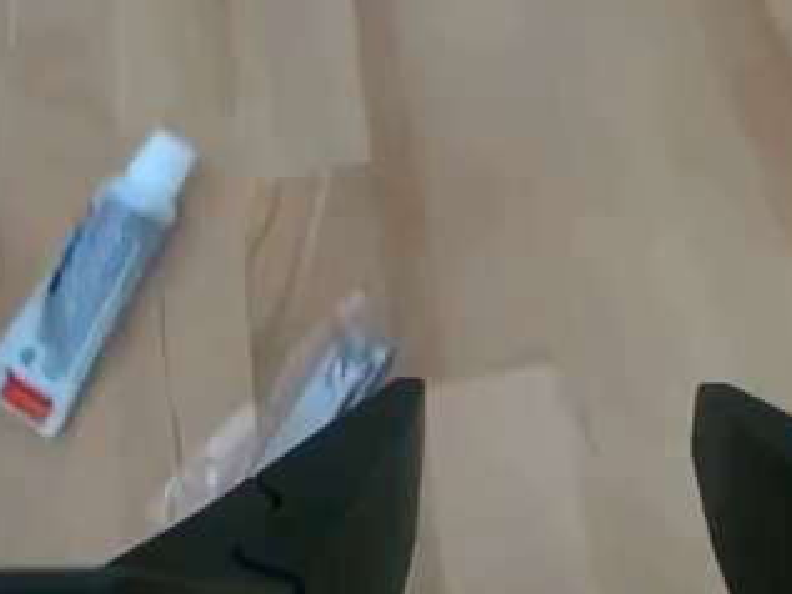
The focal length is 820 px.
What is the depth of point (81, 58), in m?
0.30
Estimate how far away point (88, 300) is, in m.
0.25
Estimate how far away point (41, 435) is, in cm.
25.5
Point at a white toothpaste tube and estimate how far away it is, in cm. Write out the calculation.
Position in the image: (36, 368)
Edges: (10, 410), (189, 148)
Apparent size = √((189 - 10)² + (410 - 148)²) = 317 px
Actual size ≈ 9.9 cm
Distance = focal length · actual size / apparent size = 820 · 9.9 / 317 = 25.6 cm
